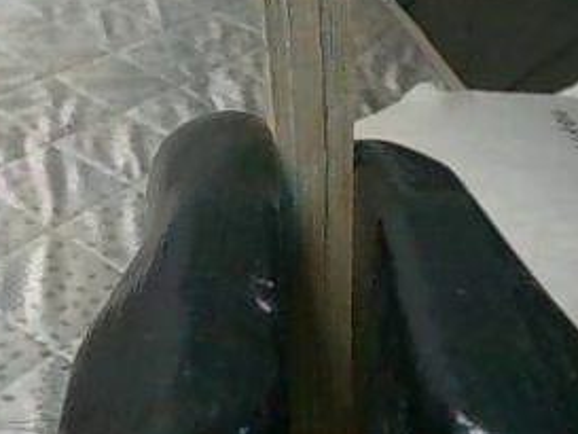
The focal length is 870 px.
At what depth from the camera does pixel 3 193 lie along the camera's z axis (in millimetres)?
722

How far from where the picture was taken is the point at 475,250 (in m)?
0.074

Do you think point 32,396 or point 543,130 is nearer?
point 32,396

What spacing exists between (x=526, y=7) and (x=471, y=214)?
3.029 ft

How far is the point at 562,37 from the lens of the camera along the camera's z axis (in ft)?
2.907

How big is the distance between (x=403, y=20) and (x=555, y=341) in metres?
1.156

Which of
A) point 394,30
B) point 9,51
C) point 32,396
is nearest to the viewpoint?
point 32,396

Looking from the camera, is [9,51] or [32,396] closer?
[32,396]

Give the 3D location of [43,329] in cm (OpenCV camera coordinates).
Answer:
(-17.3, 7.8, 61.6)

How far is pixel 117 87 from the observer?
893mm

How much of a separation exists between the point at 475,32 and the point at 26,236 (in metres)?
0.606

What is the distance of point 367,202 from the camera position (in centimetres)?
8.3

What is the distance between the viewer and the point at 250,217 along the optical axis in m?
0.074

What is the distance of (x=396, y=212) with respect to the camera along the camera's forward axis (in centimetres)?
7.8

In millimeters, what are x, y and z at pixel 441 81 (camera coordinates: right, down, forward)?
(189, -169, 1059)

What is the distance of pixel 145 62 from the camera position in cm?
95.1

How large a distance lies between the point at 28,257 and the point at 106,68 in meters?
0.316

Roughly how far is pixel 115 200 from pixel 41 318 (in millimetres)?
154

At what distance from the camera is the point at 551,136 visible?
0.662 meters

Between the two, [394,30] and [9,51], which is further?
[394,30]

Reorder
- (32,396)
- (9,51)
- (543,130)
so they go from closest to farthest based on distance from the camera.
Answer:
1. (32,396)
2. (543,130)
3. (9,51)

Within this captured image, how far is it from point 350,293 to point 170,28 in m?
0.977

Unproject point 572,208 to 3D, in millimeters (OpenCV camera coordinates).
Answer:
(187, -7, 578)
